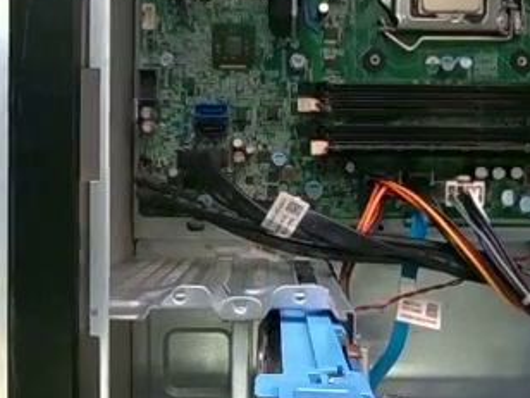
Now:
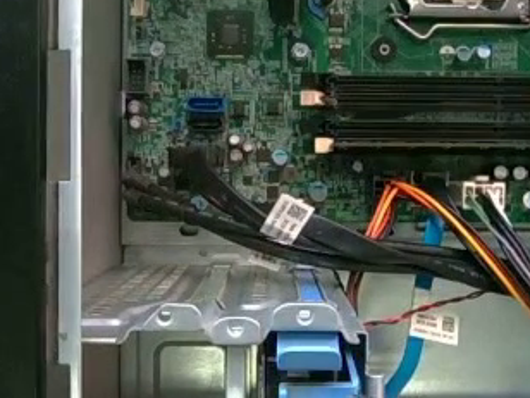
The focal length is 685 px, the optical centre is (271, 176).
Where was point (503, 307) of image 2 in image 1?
[481, 295]
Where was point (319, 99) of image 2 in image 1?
[314, 105]
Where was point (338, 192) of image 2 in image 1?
[332, 190]
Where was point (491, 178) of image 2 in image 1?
[472, 177]
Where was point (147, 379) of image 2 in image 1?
[157, 362]
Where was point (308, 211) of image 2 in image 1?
[305, 207]
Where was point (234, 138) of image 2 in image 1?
[237, 141]
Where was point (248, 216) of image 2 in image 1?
[250, 212]
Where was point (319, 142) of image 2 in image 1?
[314, 144]
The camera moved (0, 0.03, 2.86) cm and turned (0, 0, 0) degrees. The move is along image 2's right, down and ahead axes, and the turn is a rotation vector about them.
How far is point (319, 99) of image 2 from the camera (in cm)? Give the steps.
In image 1: (314, 105)
Lens distortion: small
Corrected for the turn = (314, 105) rotated by (0, 0, 0) degrees = (314, 105)
Disparity in y = 105 − 99 = 6 px, too small to triangulate
Estimated depth ≈ 29.7 cm
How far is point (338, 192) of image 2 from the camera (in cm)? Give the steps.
In image 1: (332, 190)
Lens distortion: small
Corrected for the turn = (332, 190) rotated by (0, 0, 0) degrees = (332, 190)
Disparity in x = 332 − 338 = -6 px, too small to triangulate
Estimated depth ≈ 31.3 cm
